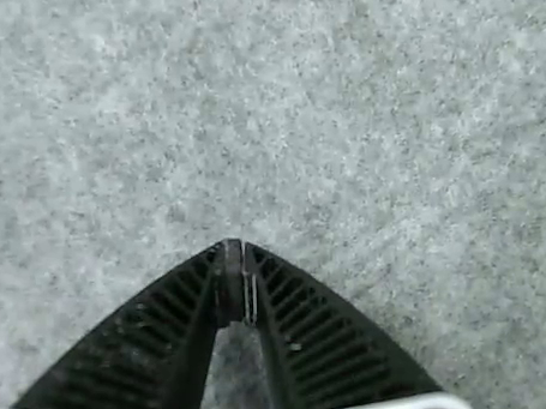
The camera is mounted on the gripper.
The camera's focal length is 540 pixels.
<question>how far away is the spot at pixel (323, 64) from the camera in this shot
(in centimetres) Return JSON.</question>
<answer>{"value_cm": 14.6}</answer>
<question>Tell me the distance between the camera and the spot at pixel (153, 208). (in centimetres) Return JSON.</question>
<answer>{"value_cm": 14.2}</answer>
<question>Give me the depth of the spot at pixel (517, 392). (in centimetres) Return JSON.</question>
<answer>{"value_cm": 14.2}</answer>
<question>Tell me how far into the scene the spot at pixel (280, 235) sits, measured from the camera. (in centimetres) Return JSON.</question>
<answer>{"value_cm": 14.3}</answer>
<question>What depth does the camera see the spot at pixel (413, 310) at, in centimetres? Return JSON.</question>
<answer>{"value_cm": 14.2}</answer>
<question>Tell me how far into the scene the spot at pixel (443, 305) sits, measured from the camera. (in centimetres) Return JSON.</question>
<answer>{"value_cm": 14.3}</answer>
